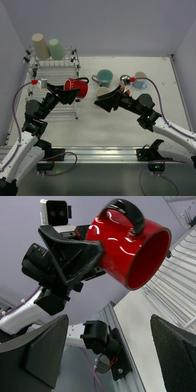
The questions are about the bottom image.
For alignment with the red mug at pixel (135, 249), is a rightward move of the end effector required?
Answer: Yep
How far forward is the red mug at pixel (135, 249), measured from the fingertips along where the gripper points, in centimeters? A rough figure will do.
Answer: 7 centimetres
